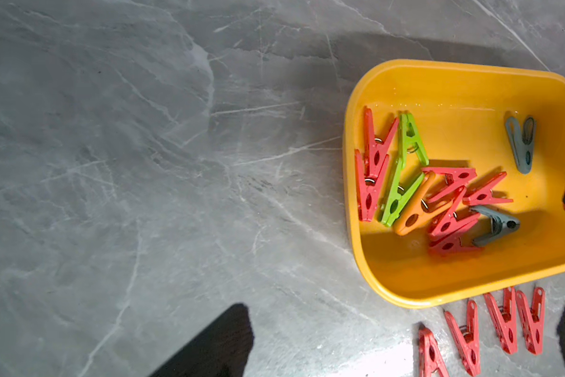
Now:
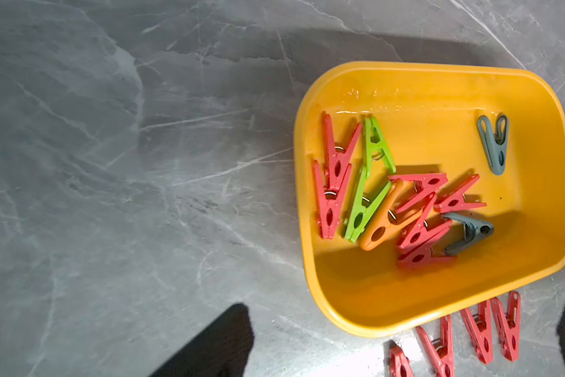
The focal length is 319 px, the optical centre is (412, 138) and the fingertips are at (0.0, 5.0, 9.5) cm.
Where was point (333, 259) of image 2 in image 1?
[371, 240]
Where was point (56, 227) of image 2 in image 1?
[142, 194]
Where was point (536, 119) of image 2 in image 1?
[563, 122]
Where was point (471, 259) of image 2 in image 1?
[497, 252]
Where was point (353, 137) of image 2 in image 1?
[390, 130]
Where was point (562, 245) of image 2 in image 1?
out of view
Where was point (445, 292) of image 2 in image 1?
[472, 276]
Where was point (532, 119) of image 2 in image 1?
[559, 121]
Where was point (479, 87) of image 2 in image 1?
[509, 88]
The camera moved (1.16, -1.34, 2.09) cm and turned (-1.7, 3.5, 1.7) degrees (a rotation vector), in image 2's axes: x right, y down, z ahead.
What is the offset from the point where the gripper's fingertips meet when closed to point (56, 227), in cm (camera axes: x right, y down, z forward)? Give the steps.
Same point in image 1: (142, 194)
Lens distortion: small
Corrected for the turn = (142, 194) rotated by (1.7, -3.5, -1.7) degrees = (110, 196)
Shift in x = 110 - 56 = 54 px
Pixels from centre = 110 - 412 = -302 px
Depth = (focal length * move right - pixels from centre * move ahead) / shift = (319 * 1.16 - (-302) * 2.09) / 54 = (370.04 - (-631.18)) / 54 = 1001.22 / 54 = 18.5 cm
Right of the camera ~ -20.7 cm
Down from the camera ~ 4.8 cm
From the fingertips = (right, down, depth) - fingertips = (-20.7, 4.8, 18.5) - (0.0, 5.0, 9.5) = (-20.7, -0.2, 9.0) cm
Would the fingertips close on that exact spot? no
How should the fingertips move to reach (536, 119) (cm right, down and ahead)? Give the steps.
Same point in image 1: (563, 122)
Lens distortion: small, but non-square pixels can throw off triangulation
Estimated depth ~ 30.5 cm
Right of the camera = (x - centre x) * depth / focal length = (536 - 412) * 30.5 / 319 = 11.9 cm
Down from the camera = (y - centre y) * depth / focal length = (119 - 138) * 30.5 / 319 = -1.8 cm
From the fingertips = (right, down, depth) - fingertips = (11.9, -1.8, 30.5) - (0.0, 5.0, 9.5) = (11.9, -6.8, 21.0) cm
Would the fingertips close on that exact spot? no
